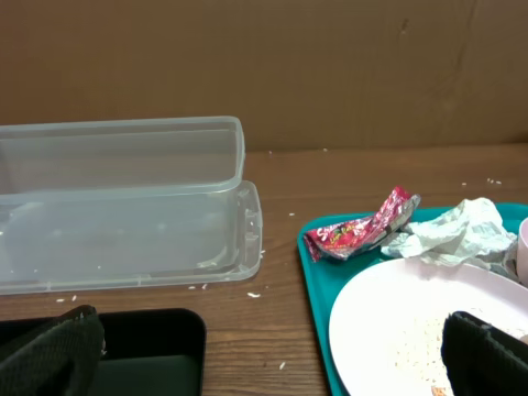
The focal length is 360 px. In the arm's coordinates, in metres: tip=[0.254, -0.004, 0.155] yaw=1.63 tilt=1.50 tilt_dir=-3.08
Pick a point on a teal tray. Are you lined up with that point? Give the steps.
Teal tray: pixel (328, 274)
Where the gripper would land if lowered vertically: below the image
Offset right in the image ~ 0.053 m
Offset up in the image ~ 0.199 m
Image right, in the arm's axes = (cos(yaw), sin(yaw)) = (cos(1.63), sin(1.63)) = (-0.059, 0.998)
Image up, in the arm's axes = (-sin(yaw), cos(yaw)) = (-0.998, -0.059)
Move = offset right * image right + offset up * image up = 0.053 * (-0.059, 0.998) + 0.199 * (-0.998, -0.059) = (-0.202, 0.041) m
Goal = tip + move = (0.254, -0.004) + (-0.202, 0.041) = (0.052, 0.037) m
Length of the move = sqrt((-0.202)**2 + 0.041**2) = 0.206 m
Lined up (within 0.02 m)? 0.206 >= 0.02, so no
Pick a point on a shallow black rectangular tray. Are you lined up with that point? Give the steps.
Shallow black rectangular tray: pixel (152, 364)
Where the gripper would land if lowered vertically: below the image
Offset right in the image ~ -0.091 m
Offset up in the image ~ 0.103 m
Image right, in the arm's axes = (cos(yaw), sin(yaw)) = (cos(1.63), sin(1.63)) = (-0.059, 0.998)
Image up, in the arm's axes = (-sin(yaw), cos(yaw)) = (-0.998, -0.059)
Move = offset right * image right + offset up * image up = -0.091 * (-0.059, 0.998) + 0.103 * (-0.998, -0.059) = (-0.097, -0.097) m
Goal = tip + move = (0.254, -0.004) + (-0.097, -0.097) = (0.157, -0.101) m
Length of the move = sqrt((-0.097)**2 + (-0.097)**2) = 0.137 m
Lined up (within 0.02 m)? 0.137 >= 0.02, so no
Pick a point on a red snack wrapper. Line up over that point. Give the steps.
Red snack wrapper: pixel (337, 241)
Where the gripper would land if lowered vertically: below the image
Offset right in the image ~ 0.064 m
Offset up in the image ~ 0.230 m
Image right, in the arm's axes = (cos(yaw), sin(yaw)) = (cos(1.63), sin(1.63)) = (-0.059, 0.998)
Image up, in the arm's axes = (-sin(yaw), cos(yaw)) = (-0.998, -0.059)
Move = offset right * image right + offset up * image up = 0.064 * (-0.059, 0.998) + 0.230 * (-0.998, -0.059) = (-0.233, 0.050) m
Goal = tip + move = (0.254, -0.004) + (-0.233, 0.050) = (0.021, 0.046) m
Length of the move = sqrt((-0.233)**2 + 0.050**2) = 0.238 m
Lined up to begin with (within 0.02 m)? 0.238 >= 0.02, so no
